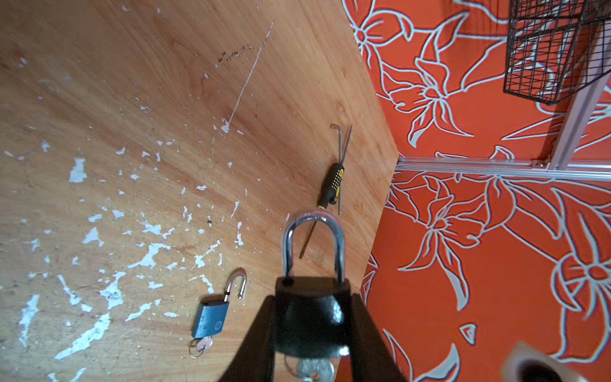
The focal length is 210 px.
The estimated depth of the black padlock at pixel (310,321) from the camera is 9 cm.
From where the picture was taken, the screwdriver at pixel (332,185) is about 43 cm away.
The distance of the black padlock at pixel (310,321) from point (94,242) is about 22 cm.
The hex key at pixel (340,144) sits 47 cm from the camera.
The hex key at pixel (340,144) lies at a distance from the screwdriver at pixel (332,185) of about 10 cm.
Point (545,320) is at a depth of 46 cm.
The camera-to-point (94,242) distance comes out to 19 cm.
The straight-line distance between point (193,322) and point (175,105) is 24 cm.
